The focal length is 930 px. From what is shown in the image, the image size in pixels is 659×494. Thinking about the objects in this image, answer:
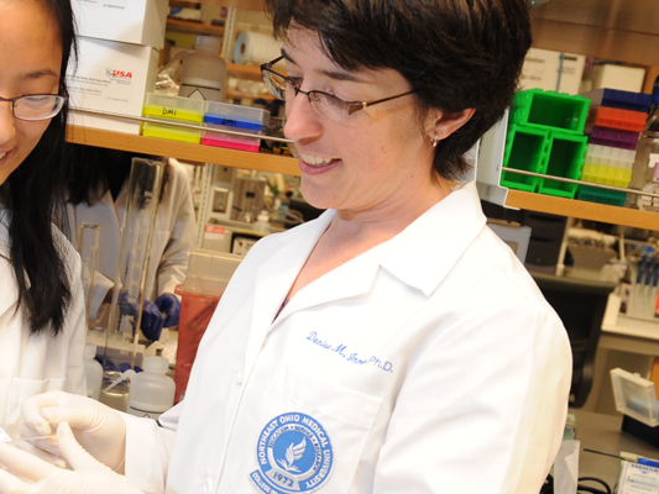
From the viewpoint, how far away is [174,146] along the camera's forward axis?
1559mm

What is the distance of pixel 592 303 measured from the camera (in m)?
3.52

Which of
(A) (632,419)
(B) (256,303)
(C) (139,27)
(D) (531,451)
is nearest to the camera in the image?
(D) (531,451)

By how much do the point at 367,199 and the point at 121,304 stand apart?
0.86 meters

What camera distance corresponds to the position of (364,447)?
38.8 inches

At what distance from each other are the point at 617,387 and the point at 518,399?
1513 millimetres

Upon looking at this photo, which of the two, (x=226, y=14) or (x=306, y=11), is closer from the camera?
(x=306, y=11)

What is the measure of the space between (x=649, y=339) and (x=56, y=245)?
3820mm

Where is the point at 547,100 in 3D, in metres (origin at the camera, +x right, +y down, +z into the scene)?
(0.34, -0.24, 1.60)

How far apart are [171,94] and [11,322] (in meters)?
0.61

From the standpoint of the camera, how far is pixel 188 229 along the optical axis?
2.51 meters

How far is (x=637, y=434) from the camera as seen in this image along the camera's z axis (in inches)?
91.7

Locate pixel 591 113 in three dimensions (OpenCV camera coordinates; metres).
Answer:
(0.43, -0.23, 1.69)

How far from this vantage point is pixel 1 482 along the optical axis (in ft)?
3.32

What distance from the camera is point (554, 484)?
1.62 m

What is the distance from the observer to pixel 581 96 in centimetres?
162

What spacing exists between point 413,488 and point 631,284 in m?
4.39

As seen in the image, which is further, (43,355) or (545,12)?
(545,12)

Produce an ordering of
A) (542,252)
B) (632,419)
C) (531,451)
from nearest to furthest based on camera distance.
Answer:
(531,451) < (632,419) < (542,252)

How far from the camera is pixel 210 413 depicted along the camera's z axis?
1.11 m

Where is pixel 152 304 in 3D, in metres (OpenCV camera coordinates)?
(-0.36, 0.12, 1.86)

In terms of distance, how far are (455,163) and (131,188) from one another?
0.88m
